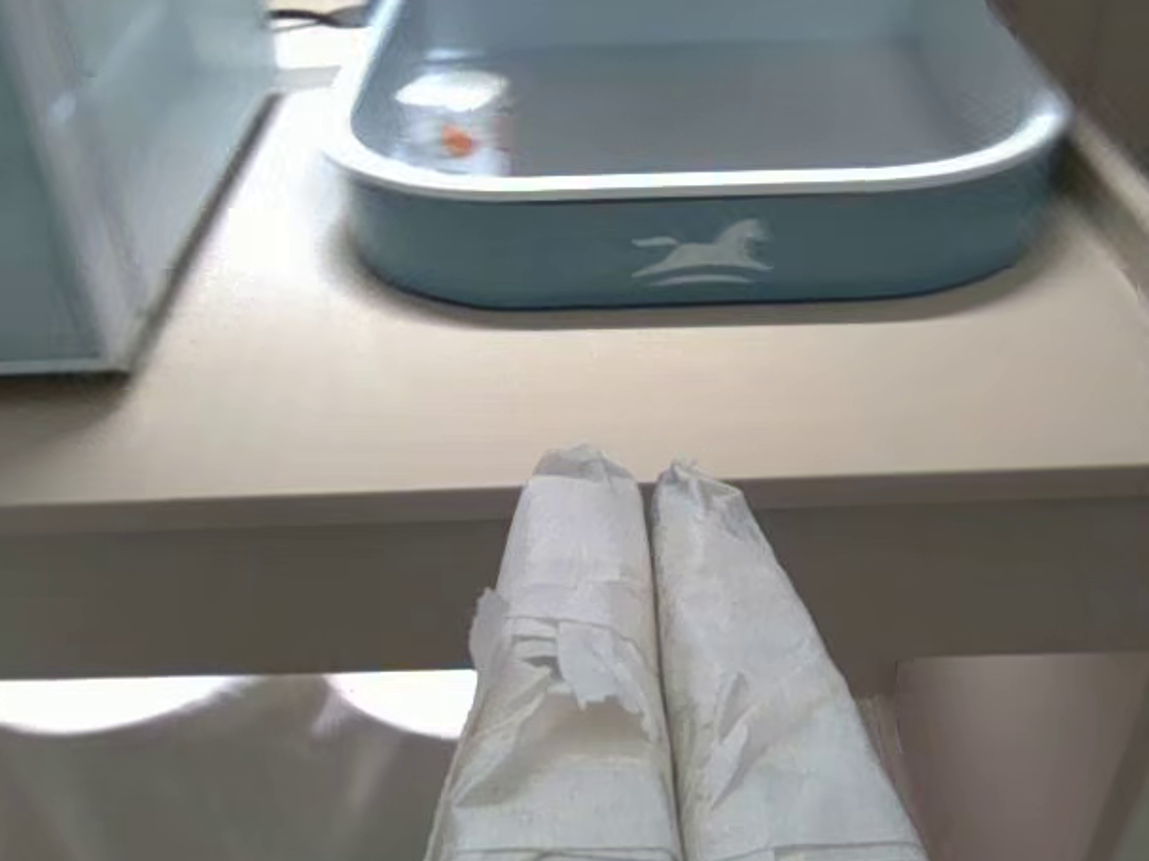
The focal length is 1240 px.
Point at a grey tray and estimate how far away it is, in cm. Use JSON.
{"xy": [788, 120], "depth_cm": 69.7}
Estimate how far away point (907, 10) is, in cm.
76.6
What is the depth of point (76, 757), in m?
0.73
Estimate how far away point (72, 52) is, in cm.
46.6
